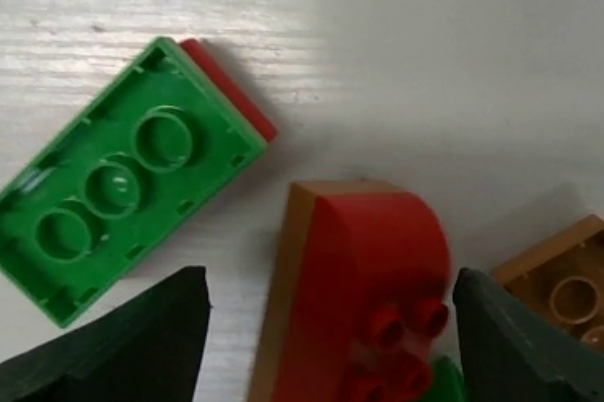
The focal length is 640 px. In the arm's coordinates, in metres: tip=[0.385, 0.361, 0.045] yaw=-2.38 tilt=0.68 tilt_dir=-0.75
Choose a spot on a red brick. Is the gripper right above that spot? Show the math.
Red brick: pixel (365, 306)
Where the gripper would land: (329, 285)
Gap right in the image ≈ 0.009 m
Gap up in the image ≈ -0.001 m
Image right, in the arm's axes = (cos(yaw), sin(yaw)) = (cos(-2.38), sin(-2.38)) = (-0.724, -0.690)
Image up, in the arm's axes = (-sin(yaw), cos(yaw)) = (0.690, -0.724)
Move = gap right × image right + gap up × image up = 0.009 × (-0.724, -0.690) + (-0.001) × (0.690, -0.724) = (-0.007, -0.005) m
New position = tip + move = (0.385, 0.361) + (-0.007, -0.005) = (0.378, 0.356) m
Distance to move = √((-0.007)² + (-0.005)²) = 0.009 m
Lined up (within 0.02 m)? 0.009 < 0.02, so yes
